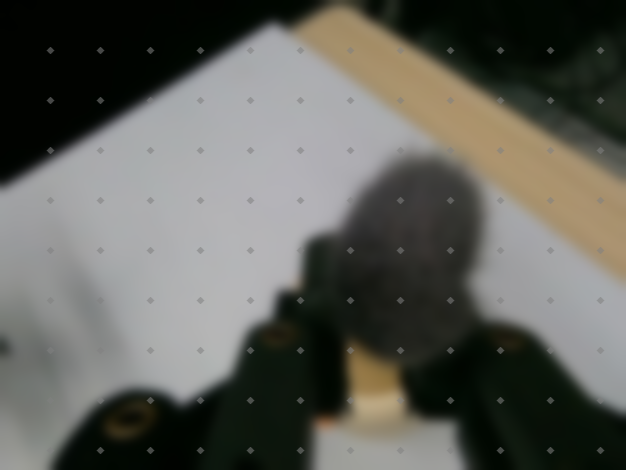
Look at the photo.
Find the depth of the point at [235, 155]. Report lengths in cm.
Approx. 43.2 centimetres.
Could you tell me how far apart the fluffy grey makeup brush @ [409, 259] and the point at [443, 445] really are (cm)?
Approx. 25.6 centimetres.
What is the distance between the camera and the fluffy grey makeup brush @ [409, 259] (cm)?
Approx. 7.0 centimetres.
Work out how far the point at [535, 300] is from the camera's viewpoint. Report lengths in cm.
Approx. 31.4 centimetres.
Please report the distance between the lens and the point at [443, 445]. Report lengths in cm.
Approx. 27.6 centimetres.
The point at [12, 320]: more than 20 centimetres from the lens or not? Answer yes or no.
Yes.
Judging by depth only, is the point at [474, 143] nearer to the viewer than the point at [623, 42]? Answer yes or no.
Yes.
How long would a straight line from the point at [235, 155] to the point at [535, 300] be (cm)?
Approx. 30.1 centimetres.
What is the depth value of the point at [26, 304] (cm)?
Approx. 38.8 centimetres.
